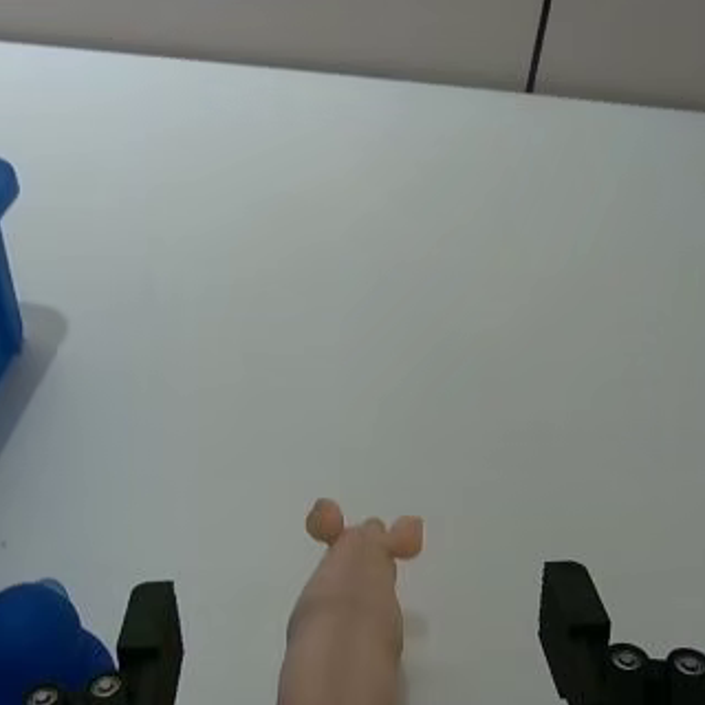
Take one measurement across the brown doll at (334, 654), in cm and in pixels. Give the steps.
True span ≈ 2.6 cm
Edge pixels: (286, 645), (398, 667)
Span in the image = √((398 − 286)² + (667 − 645)²) = 114 px
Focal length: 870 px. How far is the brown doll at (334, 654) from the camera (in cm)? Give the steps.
Depth = focal length × true span / span in the image = 870 × 2.6 / 114 = 19.8 cm
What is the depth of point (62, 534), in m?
0.27
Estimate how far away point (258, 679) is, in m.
0.24
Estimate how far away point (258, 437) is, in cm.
30.9
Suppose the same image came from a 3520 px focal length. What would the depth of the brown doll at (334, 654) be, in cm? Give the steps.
Depth = focal length × true span / span in the image = 3520 × 2.6 / 114 = 80.3 cm
